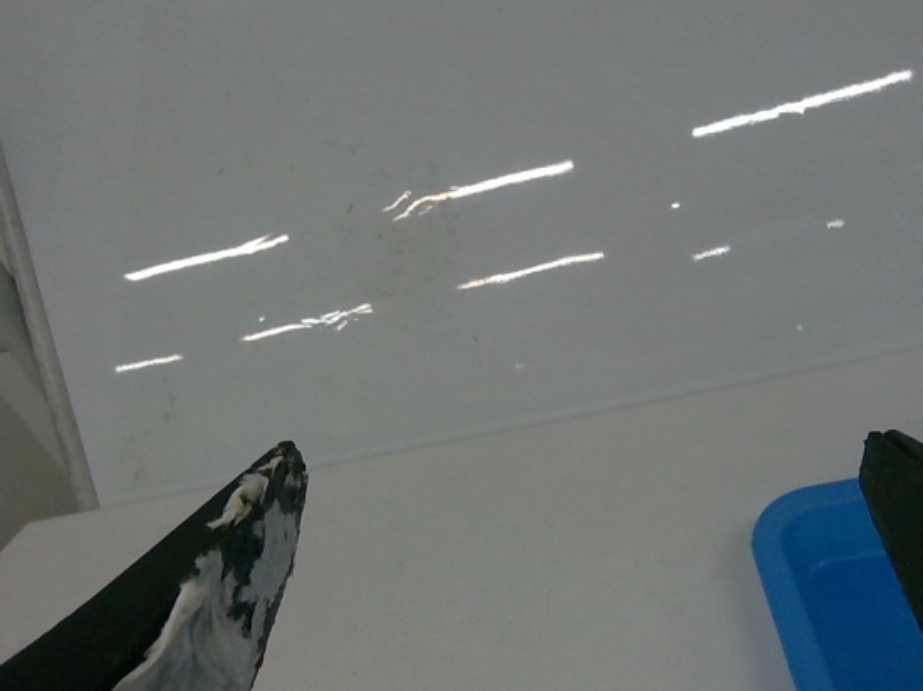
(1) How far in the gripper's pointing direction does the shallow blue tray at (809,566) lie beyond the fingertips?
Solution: about 5.4 inches
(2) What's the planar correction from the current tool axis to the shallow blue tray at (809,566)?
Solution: 5.0 inches right, then 7.8 inches down
